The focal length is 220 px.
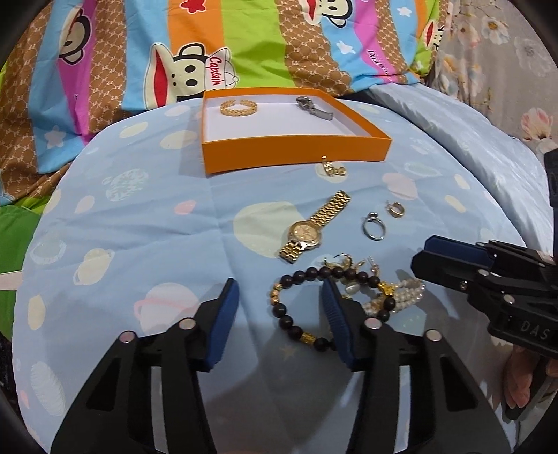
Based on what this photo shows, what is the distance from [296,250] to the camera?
14.0 centimetres

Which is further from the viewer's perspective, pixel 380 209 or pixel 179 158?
pixel 179 158

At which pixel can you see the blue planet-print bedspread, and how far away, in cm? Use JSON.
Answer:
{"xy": [140, 227], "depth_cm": 14.4}

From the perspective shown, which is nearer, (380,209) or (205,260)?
(205,260)

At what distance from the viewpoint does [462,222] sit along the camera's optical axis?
0.177m

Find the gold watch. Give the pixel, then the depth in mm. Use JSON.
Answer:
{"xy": [312, 229], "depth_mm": 152}

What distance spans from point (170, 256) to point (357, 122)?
27.6 centimetres

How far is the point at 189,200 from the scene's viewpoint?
0.542 ft

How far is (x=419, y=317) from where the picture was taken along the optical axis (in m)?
0.112

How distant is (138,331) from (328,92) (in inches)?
22.38

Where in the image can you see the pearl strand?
(401, 295)

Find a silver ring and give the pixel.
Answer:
(374, 227)

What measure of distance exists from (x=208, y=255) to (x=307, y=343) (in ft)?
0.271

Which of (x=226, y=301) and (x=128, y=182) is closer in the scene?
(x=226, y=301)

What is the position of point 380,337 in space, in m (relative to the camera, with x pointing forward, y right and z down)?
(0.066, 0.038, 0.041)

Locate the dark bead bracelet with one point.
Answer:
(296, 314)

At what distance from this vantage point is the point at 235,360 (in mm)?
96

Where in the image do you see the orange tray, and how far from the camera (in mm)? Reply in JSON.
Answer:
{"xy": [293, 157], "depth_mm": 197}

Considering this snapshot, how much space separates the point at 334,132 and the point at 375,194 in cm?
12.7

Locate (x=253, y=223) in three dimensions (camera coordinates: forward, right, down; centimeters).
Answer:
(15.5, -1.8, -0.2)

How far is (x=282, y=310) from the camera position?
11.3 centimetres

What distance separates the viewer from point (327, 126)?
0.278 metres

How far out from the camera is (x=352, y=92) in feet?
1.438
